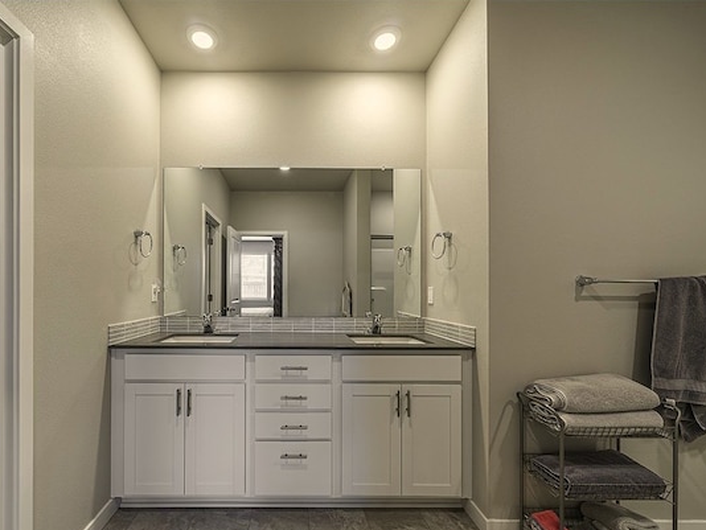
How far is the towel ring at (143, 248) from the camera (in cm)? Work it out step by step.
Endpoints: (143, 230), (143, 258)
Actual span ≈ 16.8 cm
Apparent span = 258 - 230 = 28 px
Focal length ≈ 440 px
Depth = focal length * actual span / apparent span = 440 * 16.8 / 28 = 264.0 cm
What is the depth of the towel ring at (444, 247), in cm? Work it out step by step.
Endpoints: (440, 231), (440, 259)
Actual span ≈ 16.3 cm
Apparent span = 259 - 231 = 28 px
Depth = focal length * actual span / apparent span = 440 * 16.3 / 28 = 256.1 cm
